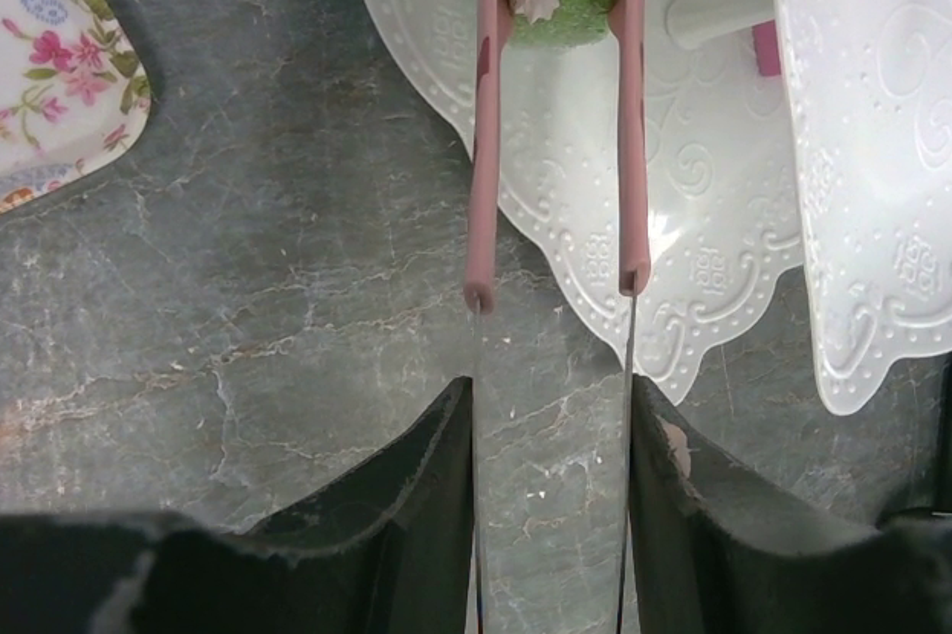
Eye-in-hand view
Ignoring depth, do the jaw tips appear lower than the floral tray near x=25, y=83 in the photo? Yes.
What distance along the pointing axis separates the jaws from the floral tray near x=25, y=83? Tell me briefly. Close to 0.086 meters.
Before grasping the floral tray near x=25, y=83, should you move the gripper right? No
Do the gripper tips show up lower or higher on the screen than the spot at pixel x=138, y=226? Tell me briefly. In the picture, the gripper tips appear lower than the spot at pixel x=138, y=226.
